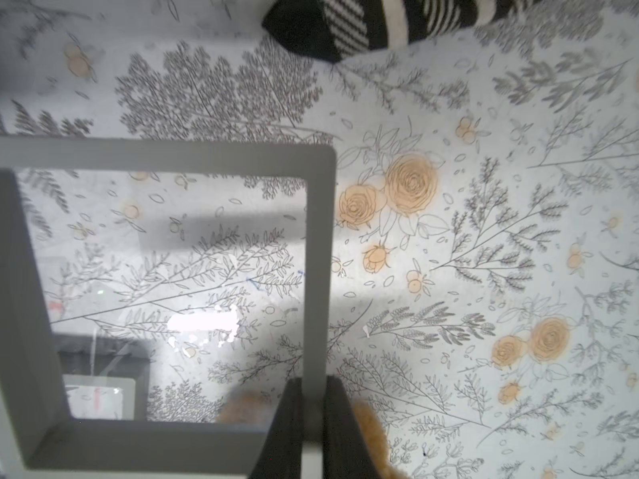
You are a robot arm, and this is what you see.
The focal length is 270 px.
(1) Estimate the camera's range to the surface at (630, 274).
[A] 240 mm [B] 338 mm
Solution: A
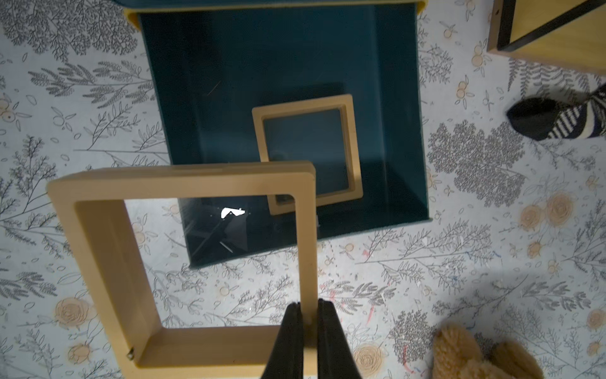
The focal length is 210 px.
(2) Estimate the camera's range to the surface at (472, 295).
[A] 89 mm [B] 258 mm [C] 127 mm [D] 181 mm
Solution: B
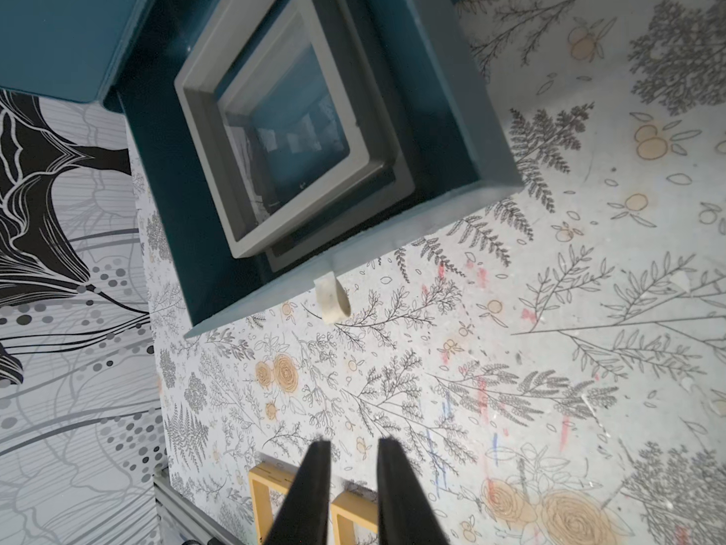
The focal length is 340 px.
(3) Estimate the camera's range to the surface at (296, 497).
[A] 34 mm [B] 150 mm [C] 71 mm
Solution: C
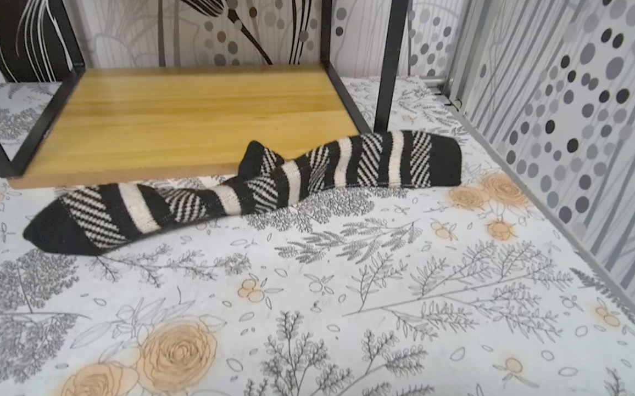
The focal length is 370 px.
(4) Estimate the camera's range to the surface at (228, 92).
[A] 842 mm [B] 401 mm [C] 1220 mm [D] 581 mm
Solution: B
